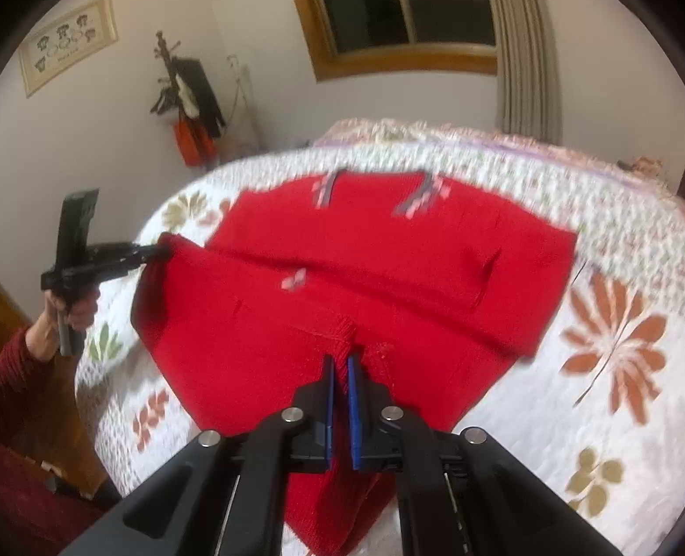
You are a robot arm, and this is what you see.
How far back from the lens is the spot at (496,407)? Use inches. 5.8
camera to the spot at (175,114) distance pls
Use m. 1.532
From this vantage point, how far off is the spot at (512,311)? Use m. 0.182
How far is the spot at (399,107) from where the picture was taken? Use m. 1.595
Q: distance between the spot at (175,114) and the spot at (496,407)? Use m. 2.432
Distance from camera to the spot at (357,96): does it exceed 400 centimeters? nope
